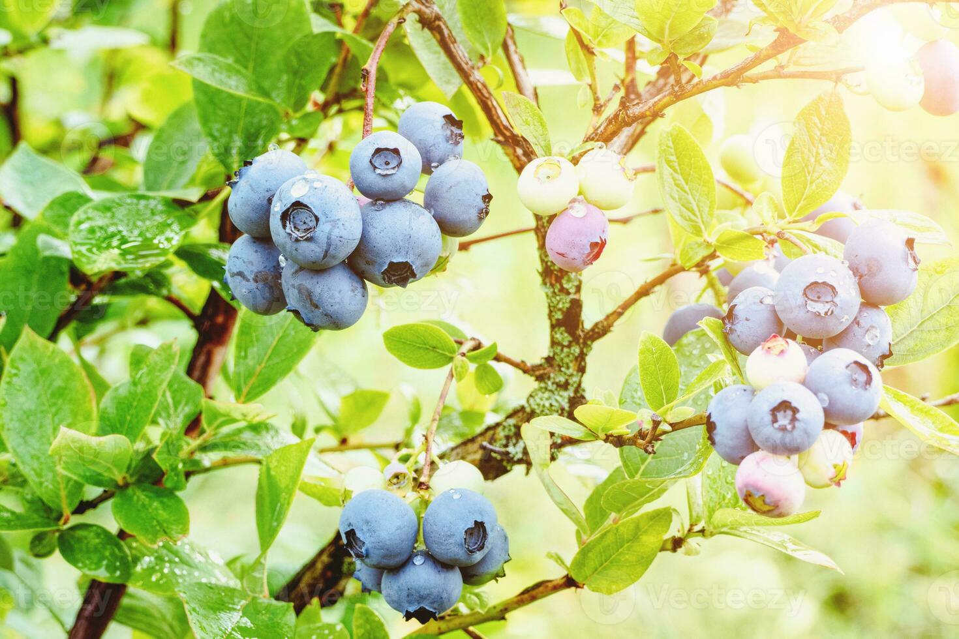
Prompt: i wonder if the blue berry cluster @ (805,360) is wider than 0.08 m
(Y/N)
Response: N.

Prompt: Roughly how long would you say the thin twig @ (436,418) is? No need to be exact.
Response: Measured along its longest side, the thin twig @ (436,418) is about 0.03 m.

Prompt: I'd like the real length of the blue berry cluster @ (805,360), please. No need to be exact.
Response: The physical length of the blue berry cluster @ (805,360) comes to roughly 0.05 m.

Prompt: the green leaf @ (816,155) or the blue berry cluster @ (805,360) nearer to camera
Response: The nearer to the camera, of the green leaf @ (816,155) and the blue berry cluster @ (805,360), is the blue berry cluster.

